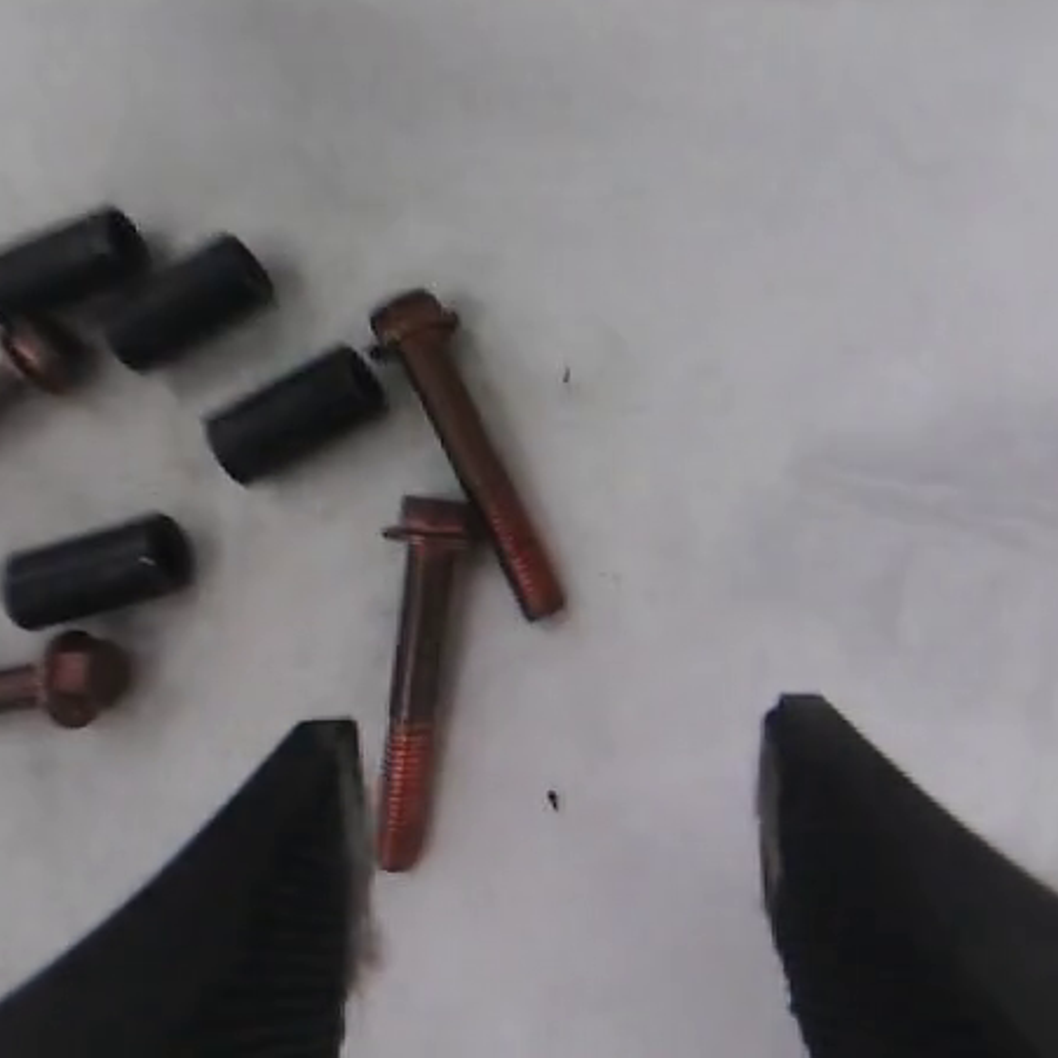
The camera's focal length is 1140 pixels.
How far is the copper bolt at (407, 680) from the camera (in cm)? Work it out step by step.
Actual size ≈ 9.6 cm
Edge pixels: (380, 862), (434, 500)
Size in pixels = √((434 − 380)² + (862 − 500)²) = 366 px
Distance from the camera = focal length × actual size / size in pixels = 1140 × 9.6 / 366 = 29.9 cm
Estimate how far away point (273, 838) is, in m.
0.09
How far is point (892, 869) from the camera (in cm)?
8.5
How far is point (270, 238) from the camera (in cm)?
39.1
